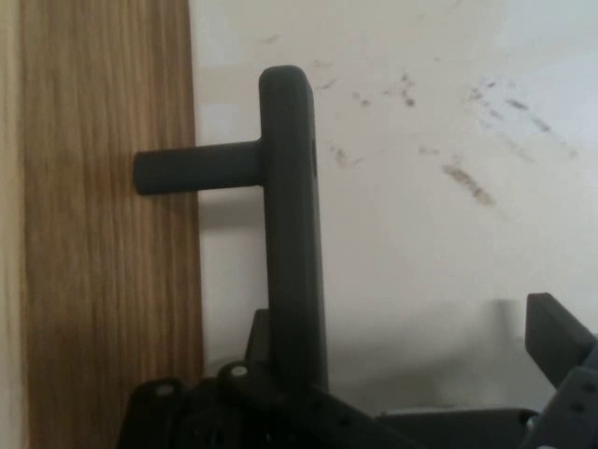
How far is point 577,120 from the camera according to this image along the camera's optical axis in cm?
21.7

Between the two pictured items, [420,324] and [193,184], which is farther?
[420,324]

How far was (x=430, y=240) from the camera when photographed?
223 millimetres

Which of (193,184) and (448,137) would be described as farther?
(448,137)

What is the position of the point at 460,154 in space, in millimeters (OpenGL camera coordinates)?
(63, 27, -224)

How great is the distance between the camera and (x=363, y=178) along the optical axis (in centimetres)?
23.0

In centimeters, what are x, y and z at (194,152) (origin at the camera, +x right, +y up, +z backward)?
(-3.2, 2.1, -17.1)

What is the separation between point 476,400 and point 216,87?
0.165 m

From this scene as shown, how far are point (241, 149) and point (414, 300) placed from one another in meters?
0.099

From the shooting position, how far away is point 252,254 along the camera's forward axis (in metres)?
0.235

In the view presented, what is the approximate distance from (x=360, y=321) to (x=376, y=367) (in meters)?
0.019

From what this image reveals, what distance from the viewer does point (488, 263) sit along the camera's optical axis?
218 mm

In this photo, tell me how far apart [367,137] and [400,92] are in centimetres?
2.2

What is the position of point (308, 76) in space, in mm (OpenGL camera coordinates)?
(4, 62, -238)

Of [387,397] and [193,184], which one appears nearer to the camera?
[193,184]

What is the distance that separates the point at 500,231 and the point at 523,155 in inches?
1.20

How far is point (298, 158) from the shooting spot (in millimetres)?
154

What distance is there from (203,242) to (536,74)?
0.490 feet

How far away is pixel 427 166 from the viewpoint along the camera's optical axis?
226 millimetres

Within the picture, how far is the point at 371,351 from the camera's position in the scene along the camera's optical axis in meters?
0.224

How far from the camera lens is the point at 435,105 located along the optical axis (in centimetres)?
22.7
